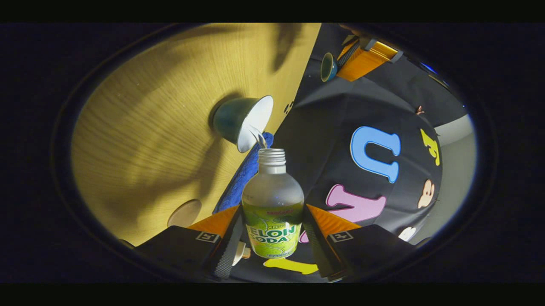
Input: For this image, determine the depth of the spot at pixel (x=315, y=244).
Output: Approximately 7.9 cm
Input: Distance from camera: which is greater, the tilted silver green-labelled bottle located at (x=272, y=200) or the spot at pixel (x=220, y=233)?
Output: The tilted silver green-labelled bottle located at (x=272, y=200)
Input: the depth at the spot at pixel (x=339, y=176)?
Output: Approximately 47.2 cm
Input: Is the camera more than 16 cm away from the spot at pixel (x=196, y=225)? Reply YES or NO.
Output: NO
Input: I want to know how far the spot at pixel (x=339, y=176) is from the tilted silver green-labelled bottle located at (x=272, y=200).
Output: Approximately 45.5 cm
